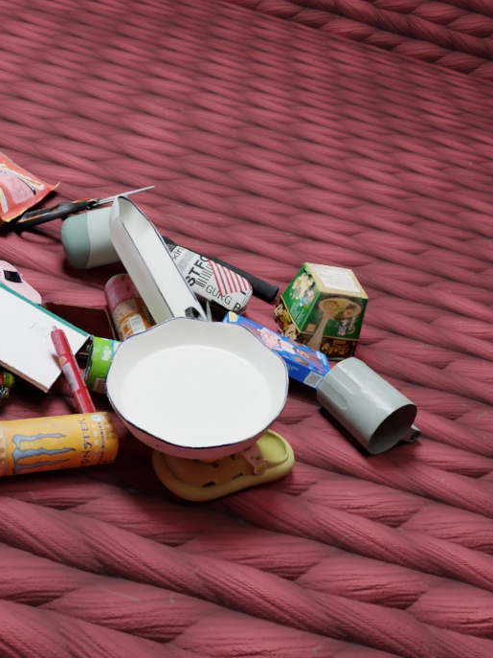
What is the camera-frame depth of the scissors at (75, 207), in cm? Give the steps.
Edge pixels: (13, 224), (153, 186)
True span parallel to the image plane ≈ 22.3 cm
Apparent span = sqrt((153 - 13)^2 + (224 - 186)^2) = 145 px
Focal length ≈ 880 px
Distance from the camera = focal length * true span / apparent span = 880 * 22.3 / 145 = 135.3 cm
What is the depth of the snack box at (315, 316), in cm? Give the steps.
Edge pixels: (279, 298), (359, 339)
True span parallel to the image plane ≈ 13.3 cm
Apparent span = sqrt((359 - 279)^2 + (339 - 298)^2) = 90 px
Distance from the camera = focal length * true span / apparent span = 880 * 13.3 / 90 = 130.0 cm
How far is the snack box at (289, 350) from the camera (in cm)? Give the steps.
Edge pixels: (223, 320), (329, 370)
True span parallel to the image plane ≈ 16.2 cm
Apparent span = sqrt((329 - 223)^2 + (370 - 320)^2) = 117 px
Distance from the camera = focal length * true span / apparent span = 880 * 16.2 / 117 = 121.8 cm
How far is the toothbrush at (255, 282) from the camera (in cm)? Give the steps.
Edge pixels: (164, 240), (276, 297)
True span parallel to the image plane ≈ 20.2 cm
Apparent span = sqrt((276 - 164)^2 + (297 - 240)^2) = 126 px
Distance from the camera = focal length * true span / apparent span = 880 * 20.2 / 126 = 141.1 cm
